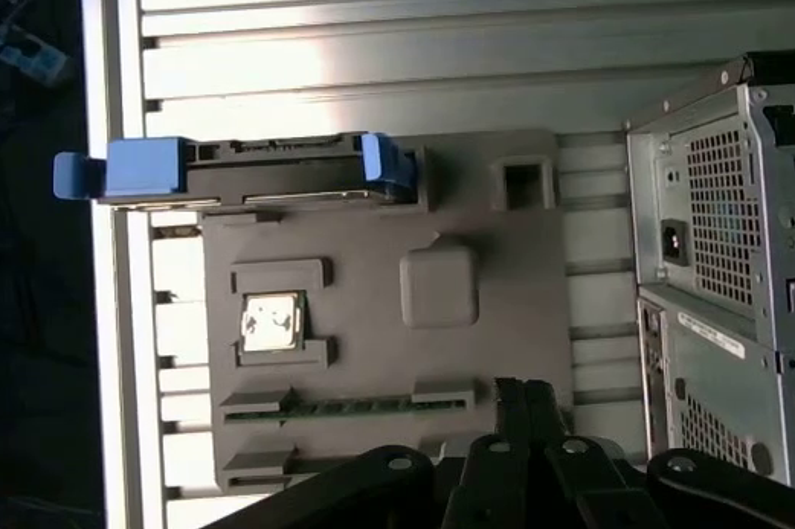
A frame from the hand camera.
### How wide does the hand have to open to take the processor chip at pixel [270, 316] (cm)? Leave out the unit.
3.5

